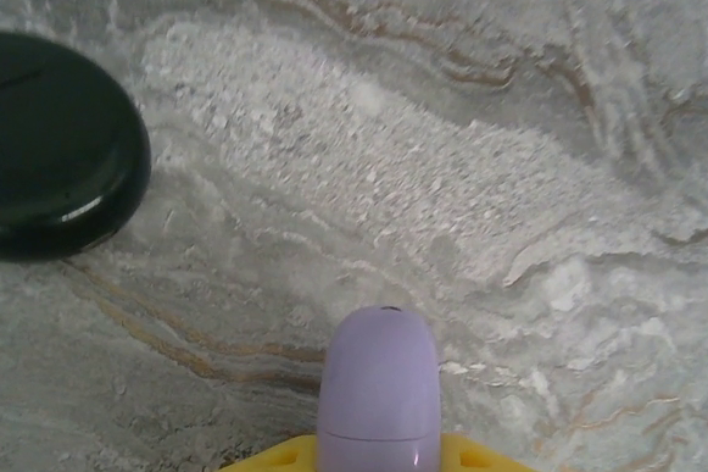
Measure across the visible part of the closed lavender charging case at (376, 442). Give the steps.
Actual size: about 1.9 cm
Endpoints: (318, 442), (440, 442)
Size in pixels = 440 - 318 = 122 px
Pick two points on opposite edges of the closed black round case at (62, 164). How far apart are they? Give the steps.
Actual size: about 4.4 cm
Endpoints: (62, 45), (62, 255)
Size in pixels = 255 - 45 = 210 px
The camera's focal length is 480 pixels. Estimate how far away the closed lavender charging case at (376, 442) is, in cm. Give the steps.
Distance = focal length * actual size / size in pixels = 480 * 1.9 / 122 = 7.5 cm
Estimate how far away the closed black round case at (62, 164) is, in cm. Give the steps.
Distance = focal length * actual size / size in pixels = 480 * 4.4 / 210 = 10.1 cm
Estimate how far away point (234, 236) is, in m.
0.127
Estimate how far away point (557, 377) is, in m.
0.158
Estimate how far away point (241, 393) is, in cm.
11.9
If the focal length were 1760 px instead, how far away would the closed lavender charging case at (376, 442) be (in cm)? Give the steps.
Distance = focal length * actual size / size in pixels = 1760 * 1.9 / 122 = 27.4 cm
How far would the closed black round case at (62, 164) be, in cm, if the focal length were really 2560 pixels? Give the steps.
Distance = focal length * actual size / size in pixels = 2560 * 4.4 / 210 = 53.6 cm
